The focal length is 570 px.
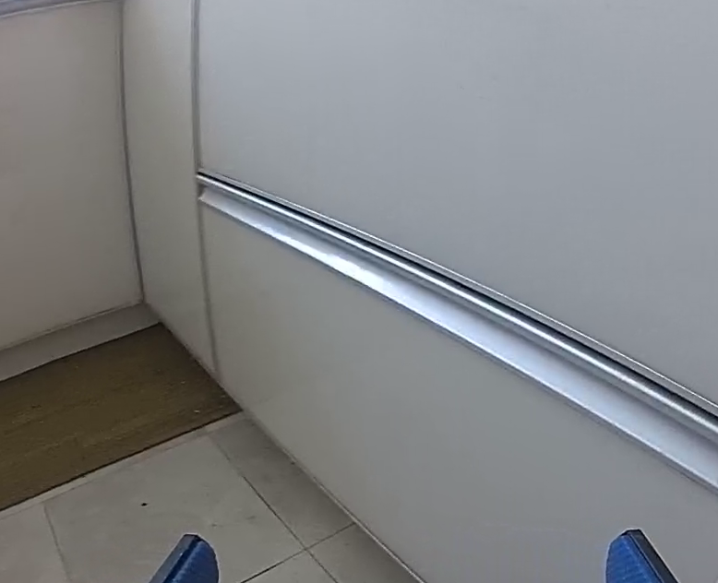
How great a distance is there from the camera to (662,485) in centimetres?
27.4

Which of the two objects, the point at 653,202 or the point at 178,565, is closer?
the point at 178,565

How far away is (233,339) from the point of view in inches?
29.94

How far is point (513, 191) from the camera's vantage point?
0.33m

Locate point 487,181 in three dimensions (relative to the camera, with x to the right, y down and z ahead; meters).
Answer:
(0.078, -0.070, 0.343)

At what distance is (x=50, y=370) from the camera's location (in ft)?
3.40

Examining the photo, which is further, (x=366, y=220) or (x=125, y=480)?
(x=125, y=480)

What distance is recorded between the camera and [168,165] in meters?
0.82

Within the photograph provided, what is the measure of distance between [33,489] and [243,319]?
0.44 m

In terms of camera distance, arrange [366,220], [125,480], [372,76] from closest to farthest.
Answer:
1. [372,76]
2. [366,220]
3. [125,480]

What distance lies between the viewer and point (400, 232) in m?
0.42

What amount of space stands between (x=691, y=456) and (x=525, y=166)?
188 mm

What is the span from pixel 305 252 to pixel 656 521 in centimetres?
37.8

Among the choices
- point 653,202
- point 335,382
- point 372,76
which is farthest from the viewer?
point 335,382

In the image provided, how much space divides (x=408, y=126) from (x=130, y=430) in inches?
28.57

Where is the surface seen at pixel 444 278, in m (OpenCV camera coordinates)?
(0.059, -0.010, 0.398)

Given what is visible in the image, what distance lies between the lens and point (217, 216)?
0.70 meters

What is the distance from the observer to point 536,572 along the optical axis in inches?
14.77

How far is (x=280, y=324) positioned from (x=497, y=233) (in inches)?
13.23

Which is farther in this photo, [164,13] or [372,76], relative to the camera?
[164,13]

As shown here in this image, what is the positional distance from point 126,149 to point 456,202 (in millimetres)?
845

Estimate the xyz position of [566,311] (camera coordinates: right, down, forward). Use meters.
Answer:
(0.119, 0.009, 0.315)

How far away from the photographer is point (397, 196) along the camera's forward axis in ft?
1.37
